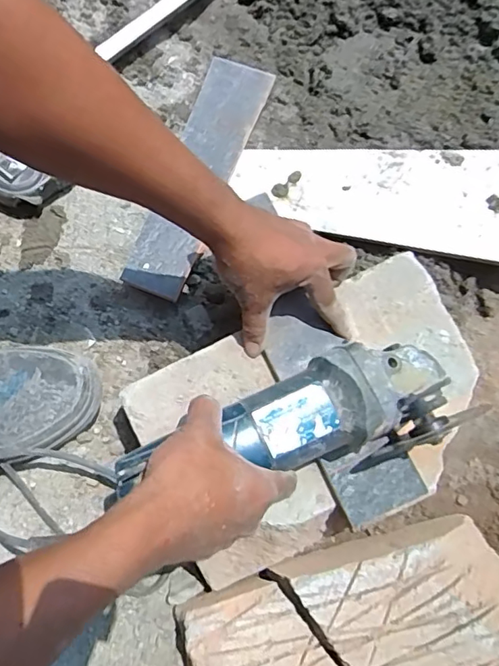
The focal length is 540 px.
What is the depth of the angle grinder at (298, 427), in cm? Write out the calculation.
Endpoints: (116, 495), (442, 366)
True span ~ 26.9 cm
Apparent span = sqrt((442 - 116)**2 + (495 - 366)**2) = 351 px
Distance from the camera = focal length * true span / apparent span = 540 * 26.9 / 351 = 41.4 cm
